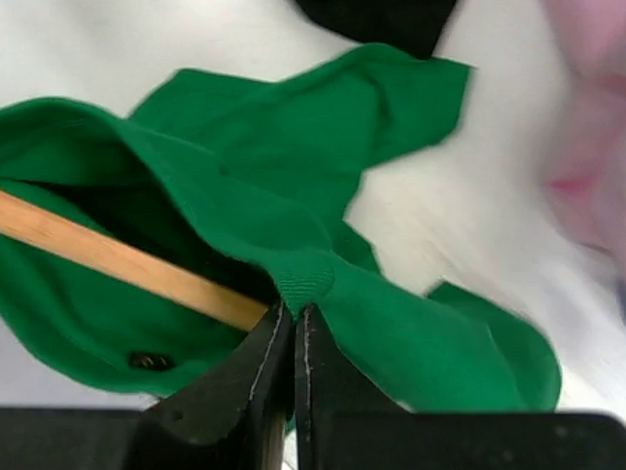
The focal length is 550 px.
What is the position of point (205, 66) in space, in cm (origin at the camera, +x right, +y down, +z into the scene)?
(-9.1, -14.3, 47.3)

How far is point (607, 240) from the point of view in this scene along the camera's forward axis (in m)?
0.252

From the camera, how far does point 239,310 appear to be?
0.175 meters

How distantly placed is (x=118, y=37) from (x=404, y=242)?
306mm

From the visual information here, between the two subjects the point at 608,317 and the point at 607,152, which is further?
the point at 608,317

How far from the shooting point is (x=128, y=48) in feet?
1.584

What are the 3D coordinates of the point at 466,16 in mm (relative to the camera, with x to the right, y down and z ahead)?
(126, -180, 453)

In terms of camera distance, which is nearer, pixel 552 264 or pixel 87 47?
pixel 552 264

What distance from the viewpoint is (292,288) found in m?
0.143

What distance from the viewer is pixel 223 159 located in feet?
1.450

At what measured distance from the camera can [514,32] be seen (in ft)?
1.467

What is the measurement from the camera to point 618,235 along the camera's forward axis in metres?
0.242

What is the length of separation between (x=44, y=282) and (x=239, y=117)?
0.286 meters

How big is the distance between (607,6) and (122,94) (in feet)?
1.277

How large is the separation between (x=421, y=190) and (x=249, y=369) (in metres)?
0.364

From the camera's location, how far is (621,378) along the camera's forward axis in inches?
16.00

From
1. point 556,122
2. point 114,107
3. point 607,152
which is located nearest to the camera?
point 607,152

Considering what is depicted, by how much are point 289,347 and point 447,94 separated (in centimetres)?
36.7

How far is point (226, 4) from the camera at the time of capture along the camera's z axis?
478 mm

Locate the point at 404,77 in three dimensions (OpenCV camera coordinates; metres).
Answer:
(0.074, -0.125, 0.441)

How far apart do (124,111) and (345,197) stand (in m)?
0.207

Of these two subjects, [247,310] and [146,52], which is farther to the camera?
[146,52]

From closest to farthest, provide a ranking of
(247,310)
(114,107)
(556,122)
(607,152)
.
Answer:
(247,310)
(607,152)
(556,122)
(114,107)
